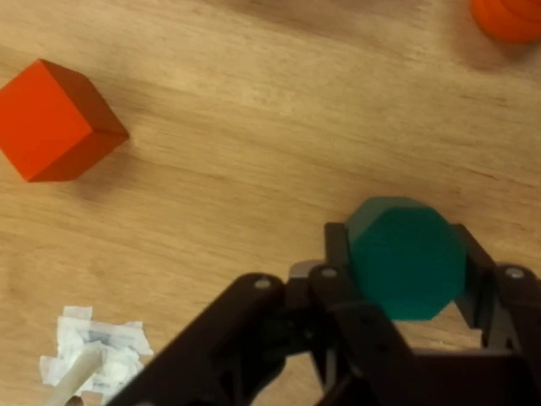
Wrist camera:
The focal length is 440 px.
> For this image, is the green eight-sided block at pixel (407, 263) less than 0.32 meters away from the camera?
yes
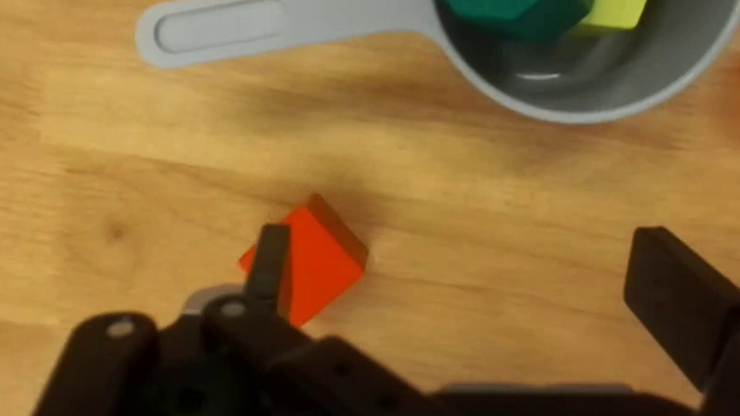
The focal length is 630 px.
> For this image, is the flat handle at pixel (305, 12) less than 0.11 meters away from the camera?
no
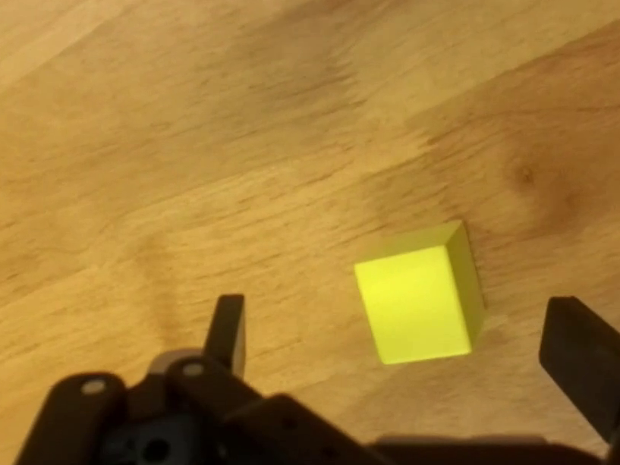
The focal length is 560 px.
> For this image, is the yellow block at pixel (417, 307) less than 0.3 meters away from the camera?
yes
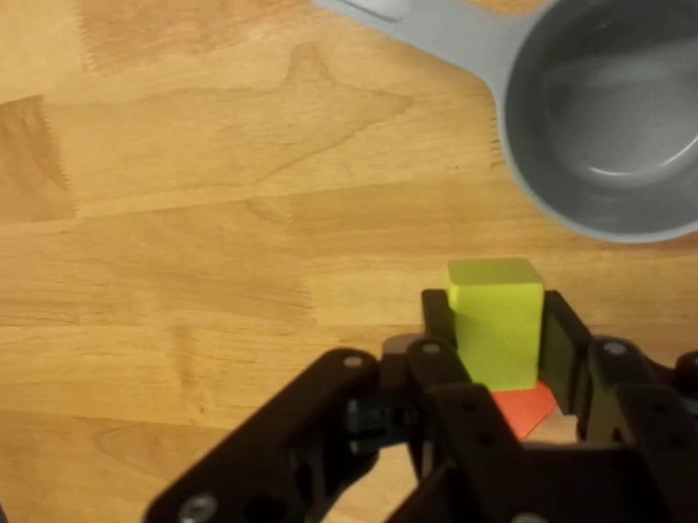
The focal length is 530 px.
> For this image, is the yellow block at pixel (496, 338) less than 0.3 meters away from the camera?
yes
